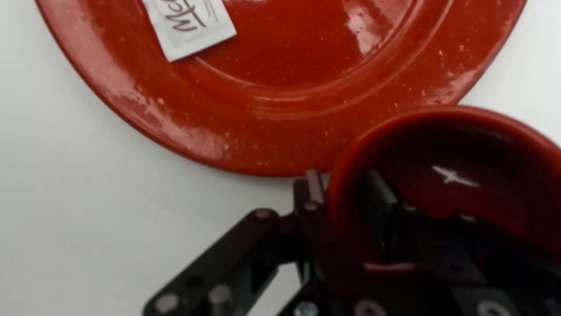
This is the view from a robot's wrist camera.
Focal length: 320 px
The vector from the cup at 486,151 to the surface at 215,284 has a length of 14.1 cm.
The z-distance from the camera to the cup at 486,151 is 15.6 cm.
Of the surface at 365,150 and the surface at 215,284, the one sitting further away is the surface at 365,150.
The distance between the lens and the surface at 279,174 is 18.8 cm.
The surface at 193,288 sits 8.7 cm from the camera.
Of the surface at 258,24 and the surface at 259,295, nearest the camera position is the surface at 259,295.
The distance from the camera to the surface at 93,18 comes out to 17.4 cm.
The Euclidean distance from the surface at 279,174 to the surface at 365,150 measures 5.5 cm.
